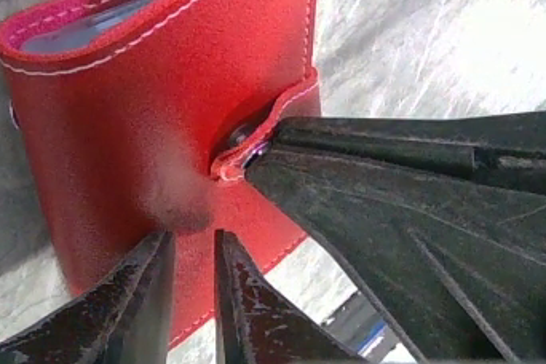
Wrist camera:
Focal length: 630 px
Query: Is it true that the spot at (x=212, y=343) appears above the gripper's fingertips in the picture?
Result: no
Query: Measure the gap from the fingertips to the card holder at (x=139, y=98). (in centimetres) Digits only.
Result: 4.8
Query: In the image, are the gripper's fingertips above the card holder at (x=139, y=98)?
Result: no
